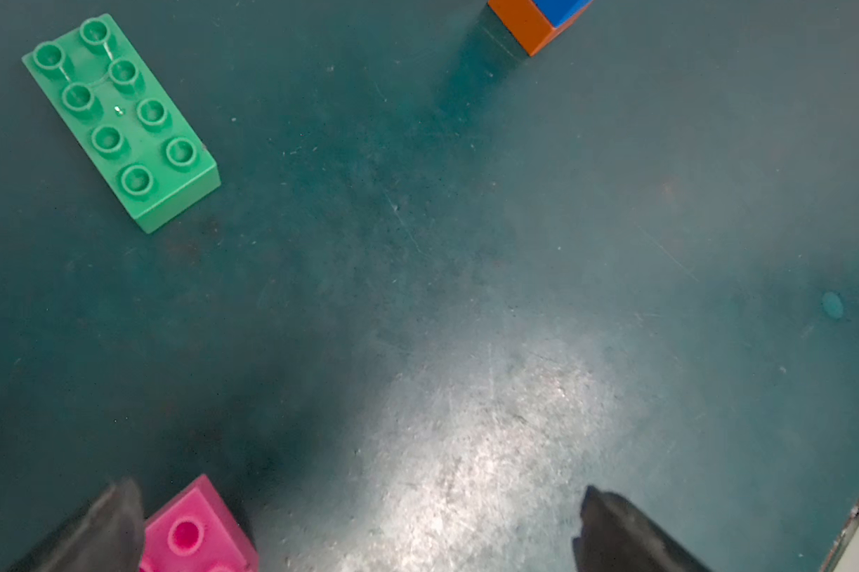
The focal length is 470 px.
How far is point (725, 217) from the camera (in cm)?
21.5
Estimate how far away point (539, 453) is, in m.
0.176
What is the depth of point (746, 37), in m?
0.240
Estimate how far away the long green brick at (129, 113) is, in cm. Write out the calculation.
True span ≈ 3.1 cm
Opposite edges: (82, 147), (163, 90)
Apparent span = √((163 - 82)² + (147 - 90)²) = 99 px
Distance = focal length × true span / apparent span = 470 × 3.1 / 99 = 14.7 cm
